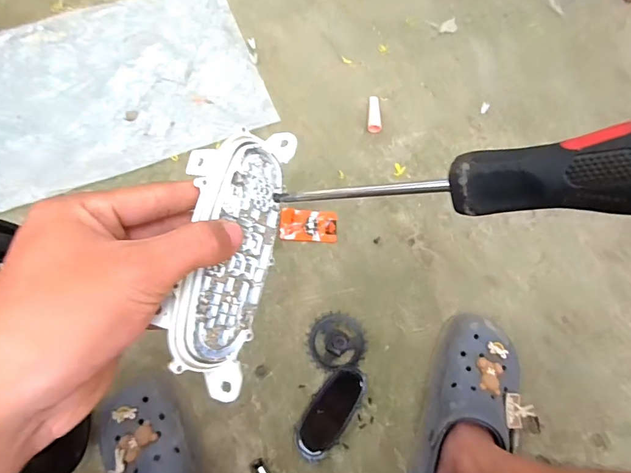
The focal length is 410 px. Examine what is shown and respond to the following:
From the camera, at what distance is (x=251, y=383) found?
1.910ft

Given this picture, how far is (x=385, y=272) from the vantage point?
637 millimetres

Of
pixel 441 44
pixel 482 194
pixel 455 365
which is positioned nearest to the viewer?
pixel 482 194

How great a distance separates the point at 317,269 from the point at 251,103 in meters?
0.320

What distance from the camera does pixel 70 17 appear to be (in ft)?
2.426

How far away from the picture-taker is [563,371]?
0.607m

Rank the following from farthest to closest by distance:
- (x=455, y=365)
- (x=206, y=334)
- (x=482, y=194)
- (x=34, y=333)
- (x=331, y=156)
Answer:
(x=331, y=156) > (x=455, y=365) > (x=206, y=334) > (x=482, y=194) > (x=34, y=333)

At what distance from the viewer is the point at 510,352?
1.832 feet

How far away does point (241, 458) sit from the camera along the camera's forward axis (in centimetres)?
55.3

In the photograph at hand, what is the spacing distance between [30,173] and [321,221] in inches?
18.84

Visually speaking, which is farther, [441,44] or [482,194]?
[441,44]

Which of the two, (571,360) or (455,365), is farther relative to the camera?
(571,360)

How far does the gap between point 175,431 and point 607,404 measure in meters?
0.593

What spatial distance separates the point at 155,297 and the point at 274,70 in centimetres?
65.5

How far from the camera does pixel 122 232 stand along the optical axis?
0.628 ft

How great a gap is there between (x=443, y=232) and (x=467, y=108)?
245 millimetres

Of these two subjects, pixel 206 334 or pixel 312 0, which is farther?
pixel 312 0

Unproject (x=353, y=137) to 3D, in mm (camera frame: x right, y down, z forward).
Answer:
(65, -171, 699)

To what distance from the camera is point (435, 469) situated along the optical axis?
1.701ft

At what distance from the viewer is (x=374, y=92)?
28.58 inches

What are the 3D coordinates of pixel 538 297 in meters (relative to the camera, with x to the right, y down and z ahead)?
(0.340, 0.092, 0.631)

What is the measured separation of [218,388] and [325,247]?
0.428 metres

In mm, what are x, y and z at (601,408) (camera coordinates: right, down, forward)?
(404, 242, 589)
